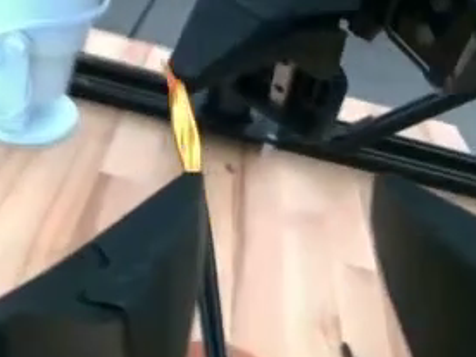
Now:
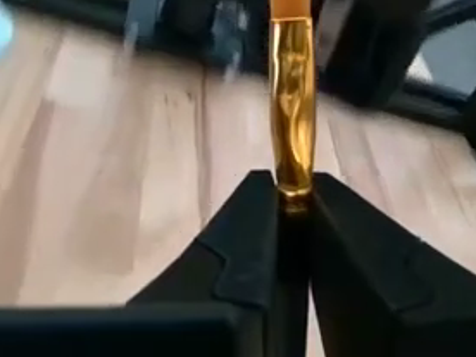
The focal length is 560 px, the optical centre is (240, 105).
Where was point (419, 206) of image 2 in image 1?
hidden
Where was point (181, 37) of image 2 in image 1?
[225, 117]
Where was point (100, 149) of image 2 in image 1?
hidden
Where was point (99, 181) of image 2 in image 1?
hidden
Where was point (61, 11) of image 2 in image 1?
[118, 98]
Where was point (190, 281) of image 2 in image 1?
on the gripper
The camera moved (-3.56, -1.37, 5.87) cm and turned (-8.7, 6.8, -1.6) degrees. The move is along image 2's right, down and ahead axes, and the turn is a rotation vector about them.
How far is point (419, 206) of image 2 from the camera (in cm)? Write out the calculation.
Same point in image 1: hidden, so can't triangulate
Depth by eye ≈ 53.3 cm
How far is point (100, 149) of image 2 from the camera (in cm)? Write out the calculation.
Same point in image 1: hidden, so can't triangulate
Depth by eye ≈ 43.9 cm
